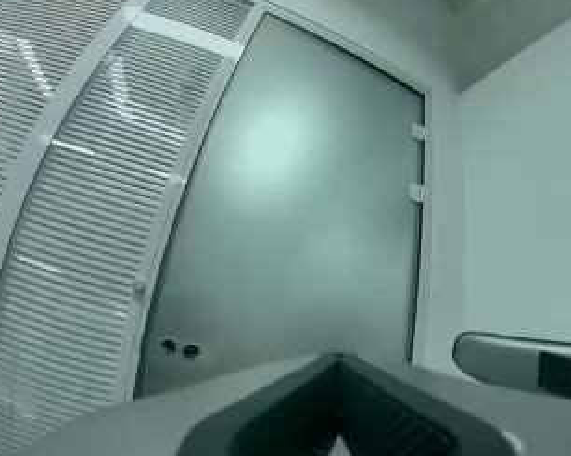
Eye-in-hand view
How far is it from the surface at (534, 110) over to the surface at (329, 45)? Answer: Around 0.88 m.
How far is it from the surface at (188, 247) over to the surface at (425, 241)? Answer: Around 0.79 m.
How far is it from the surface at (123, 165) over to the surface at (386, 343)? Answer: Around 0.94 m.
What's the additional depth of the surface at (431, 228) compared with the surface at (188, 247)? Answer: Approximately 0.21 m.
